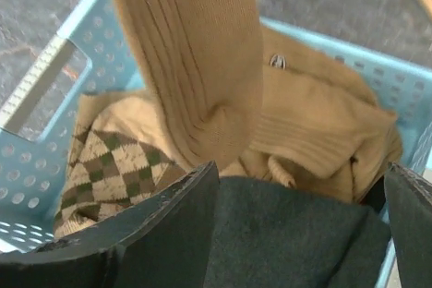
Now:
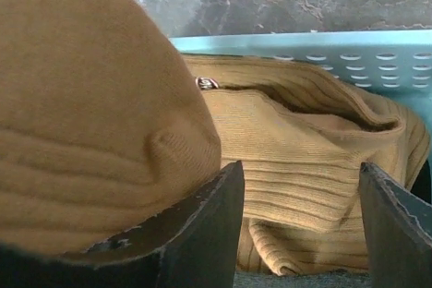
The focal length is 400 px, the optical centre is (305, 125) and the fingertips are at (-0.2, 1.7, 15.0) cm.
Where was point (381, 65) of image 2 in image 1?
[393, 86]
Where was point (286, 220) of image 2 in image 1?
[298, 161]
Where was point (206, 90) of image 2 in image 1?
[275, 67]
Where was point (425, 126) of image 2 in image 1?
[402, 145]
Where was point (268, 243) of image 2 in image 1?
[281, 171]
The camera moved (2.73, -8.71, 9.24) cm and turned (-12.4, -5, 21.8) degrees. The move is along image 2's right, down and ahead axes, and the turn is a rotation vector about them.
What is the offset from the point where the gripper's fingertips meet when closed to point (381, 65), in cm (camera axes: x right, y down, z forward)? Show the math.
Match in image 1: (393, 86)
Lens distortion: small
With the camera's turn undone = (393, 86) rotated by (12.4, 5, -21.8) degrees = (396, -45)
Parallax in y = -45 − 65 = -110 px
Pixels from centre = -45 − 125 = -170 px
Depth = (focal length × move down − pixels from centre × move ahead) / parallax = (400 × (-8.71) − (-170) × 9.24) / (-110) = (-3484 − (-1570.8)) / (-110) = -1913.2 / (-110) = 17.4 cm
Right of the camera = (x − centre x) × depth / focal length = (381 − 305) × 17.4 / 400 = 3.3 cm
Down from the camera = (y − centre y) × depth / focal length = (65 − 125) × 17.4 / 400 = -2.6 cm
From the fingertips = (right, down, depth) − fingertips = (3.3, -2.6, 17.4) − (-0.2, 1.7, 15.0) = (3.5, -4.3, 2.4) cm
Would the fingertips close on that exact spot? no
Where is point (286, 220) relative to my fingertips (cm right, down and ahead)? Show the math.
Match in image 1: (298, 161)
Lens distortion: small
With the camera's turn undone = (298, 161) rotated by (12.4, 5, -21.8) degrees = (330, 69)
Parallax in y = 69 − 220 = -151 px
Pixels from centre = 69 − 125 = -56 px
Depth = (focal length × move down − pixels from centre × move ahead) / parallax = (400 × (-8.71) − (-56) × 9.24) / (-151) = (-3484 − (-517.44)) / (-151) = -2966.56 / (-151) = 19.6 cm
Right of the camera = (x − centre x) × depth / focal length = (286 − 305) × 19.6 / 400 = -0.9 cm
Down from the camera = (y − centre y) × depth / focal length = (220 − 125) × 19.6 / 400 = 4.7 cm
From the fingertips = (right, down, depth) − fingertips = (-0.9, 4.7, 19.6) − (-0.2, 1.7, 15.0) = (-0.7, 3.0, 4.6) cm
Would the fingertips close on that exact spot? no
